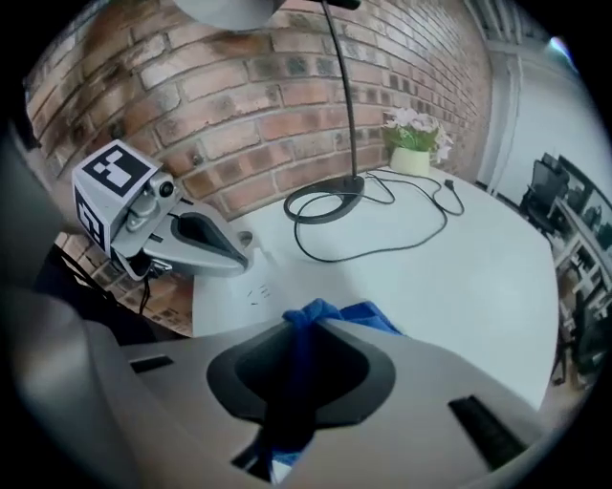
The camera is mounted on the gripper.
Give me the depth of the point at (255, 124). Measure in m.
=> 0.229 metres
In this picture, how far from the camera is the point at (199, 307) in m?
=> 0.168 metres
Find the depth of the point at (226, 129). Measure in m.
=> 0.211 metres
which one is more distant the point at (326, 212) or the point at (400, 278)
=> The point at (326, 212)
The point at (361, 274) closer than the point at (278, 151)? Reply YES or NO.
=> YES
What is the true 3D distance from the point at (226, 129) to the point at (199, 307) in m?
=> 0.309 metres
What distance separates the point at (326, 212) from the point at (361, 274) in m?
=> 0.149 metres
